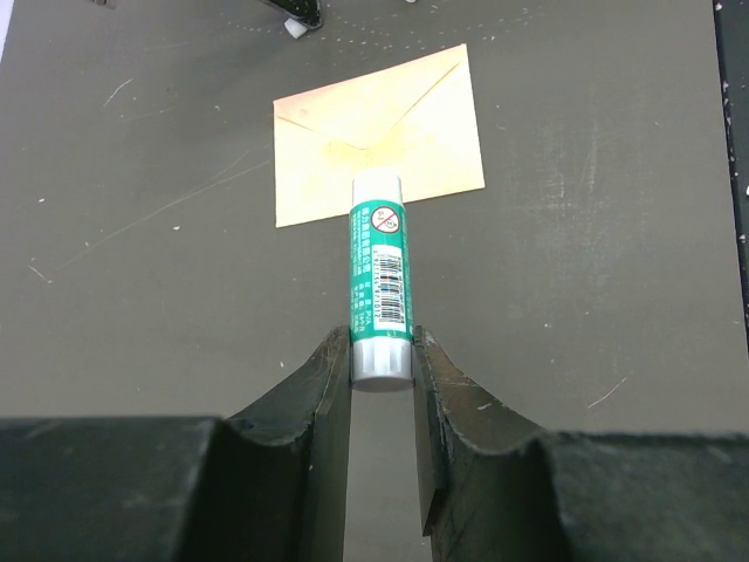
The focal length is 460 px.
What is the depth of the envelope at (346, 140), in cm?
36.0
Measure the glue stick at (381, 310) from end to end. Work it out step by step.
Actual size ~ 7.4 cm
Edges: (381, 169), (381, 391)
Size in the image = 391 - 169 = 222 px
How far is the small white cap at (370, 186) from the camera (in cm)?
15.3
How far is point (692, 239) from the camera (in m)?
0.261
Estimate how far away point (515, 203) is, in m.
0.299
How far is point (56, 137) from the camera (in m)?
0.475
